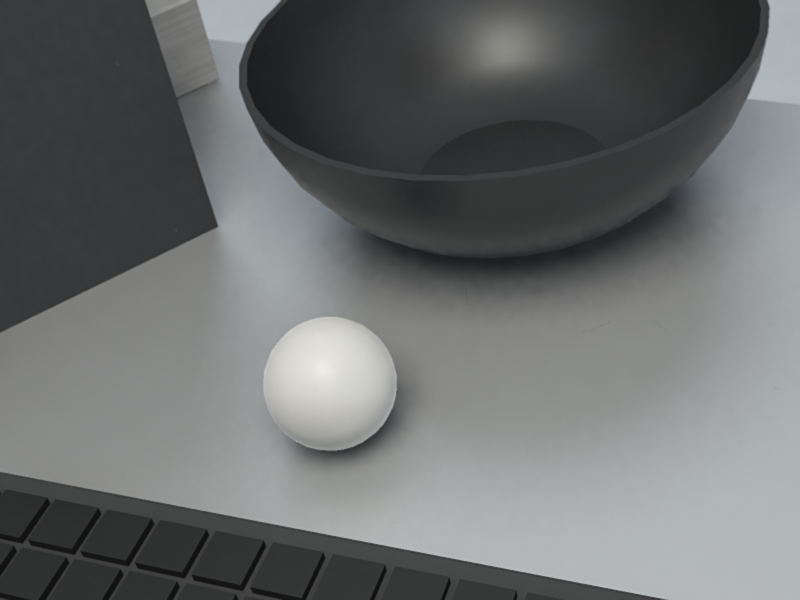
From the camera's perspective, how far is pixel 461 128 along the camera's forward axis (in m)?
0.52

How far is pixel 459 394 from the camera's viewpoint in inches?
16.13

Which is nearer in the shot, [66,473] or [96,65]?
[66,473]

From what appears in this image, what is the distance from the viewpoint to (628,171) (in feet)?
1.27

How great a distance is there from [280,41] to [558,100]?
122 millimetres

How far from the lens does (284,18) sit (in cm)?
49.4

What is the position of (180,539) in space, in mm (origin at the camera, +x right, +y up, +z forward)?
(-65, -70, 359)

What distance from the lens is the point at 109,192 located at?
47.1 centimetres

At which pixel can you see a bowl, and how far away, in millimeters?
(498,111), 528 millimeters

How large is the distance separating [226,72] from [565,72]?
177 mm

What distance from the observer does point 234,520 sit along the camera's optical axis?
14.37 inches

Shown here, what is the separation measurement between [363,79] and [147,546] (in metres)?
0.24

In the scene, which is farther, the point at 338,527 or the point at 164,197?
the point at 164,197

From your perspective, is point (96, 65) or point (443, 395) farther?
point (96, 65)

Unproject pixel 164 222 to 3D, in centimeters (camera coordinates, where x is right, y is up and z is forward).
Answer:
(-9.5, 3.1, 49.1)

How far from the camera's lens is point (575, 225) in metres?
0.40

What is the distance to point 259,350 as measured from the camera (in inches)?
17.44

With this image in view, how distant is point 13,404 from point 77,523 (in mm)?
89
